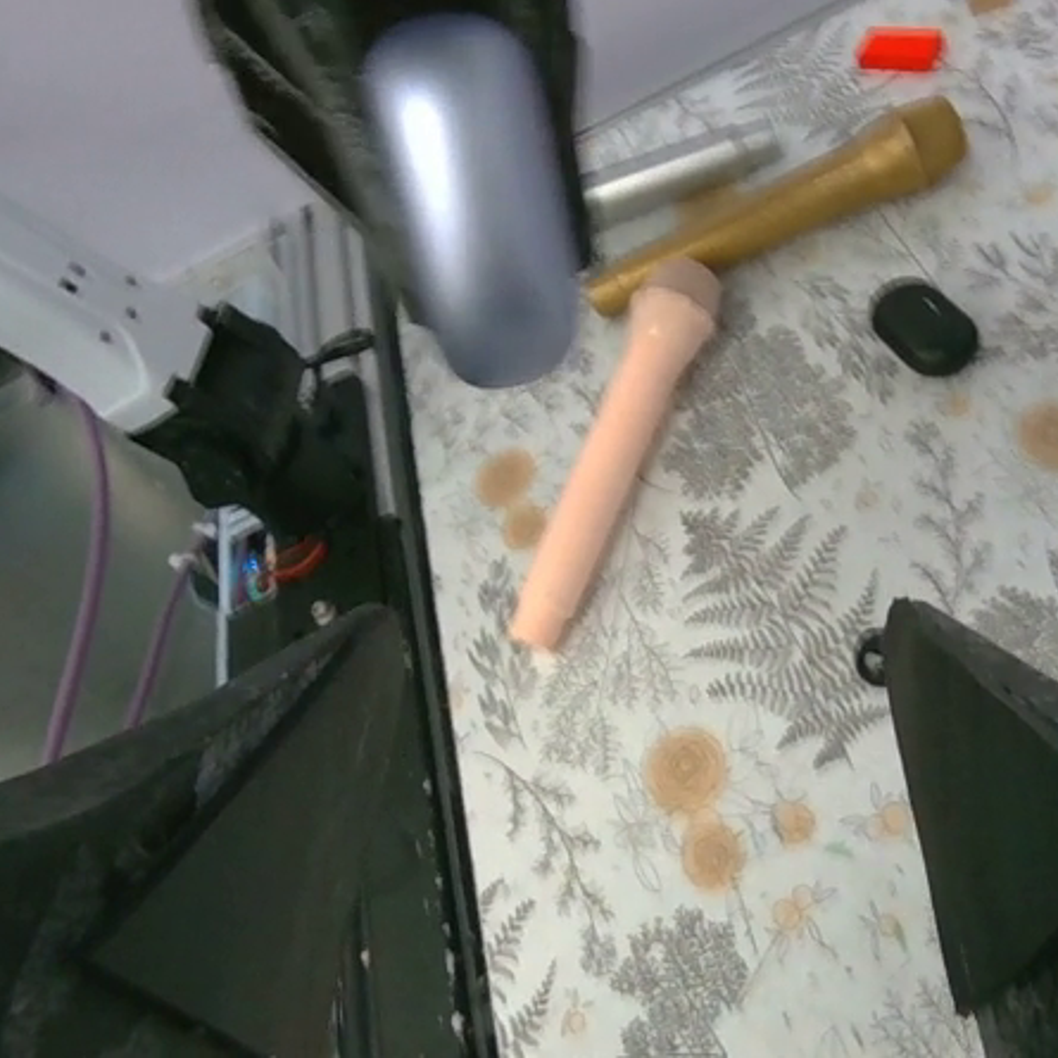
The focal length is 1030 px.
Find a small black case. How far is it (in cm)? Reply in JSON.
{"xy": [921, 322], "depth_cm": 52.4}
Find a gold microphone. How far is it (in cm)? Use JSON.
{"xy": [907, 153], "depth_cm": 56.4}
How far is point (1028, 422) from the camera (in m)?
0.500
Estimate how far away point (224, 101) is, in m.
0.747
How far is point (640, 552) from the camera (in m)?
0.545
